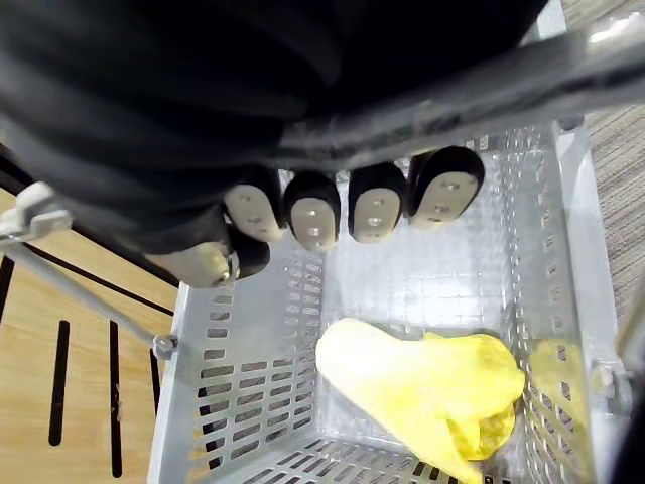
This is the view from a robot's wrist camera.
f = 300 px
The spot at [263, 184] is it farther from camera than the cabbage near [413, 379]? (Y/N)

N.

how far away is the cabbage near [413, 379] from the spot at [174, 458]
(Unit: centimetres) Number only.

20.9

Which lies at a shorter distance from the camera: the spot at [35, 233] or the basket near [233, 422]?

spot at [35, 233]

Of the spot at [174, 458] and the spot at [611, 336], which has the smaller depth?

spot at [611, 336]

The spot at [570, 308] or the spot at [309, 407], which one's closer?

spot at [570, 308]

Find the distance between the spot at [438, 246] and the camera. (Unit: centimetres) Number only.

33.3

I'd like to know the distance between the basket near [233, 422] and the spot at [570, 308]. (Unit: centimetres) Number only.

24.6

